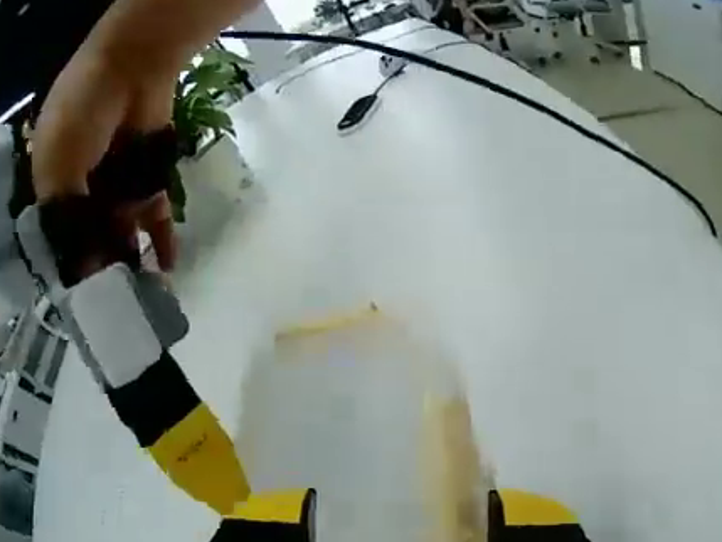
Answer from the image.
Operator: Is the surface at (x=182, y=473) less than 200 millimeters from the camera?
Robot: Yes.
Operator: depth of the surface at (x=281, y=111)
Robot: It's about 832 millimeters away.
Operator: distance camera the surface at (x=562, y=202)
Robot: Roughly 238 millimeters.
Operator: Which is nearest the camera out of the surface at (x=436, y=292) and the surface at (x=327, y=463)?
Robot: It's the surface at (x=327, y=463).
Operator: How far does the camera sit from the surface at (x=404, y=312)?
Robot: Roughly 250 millimeters.
Operator: I want to know how far the surface at (x=381, y=532) is from the camera.
Robot: Roughly 160 millimeters from the viewpoint.
Operator: how far is the surface at (x=562, y=202) from the surface at (x=381, y=532) in real life
Robot: Best guess: 260 millimeters.
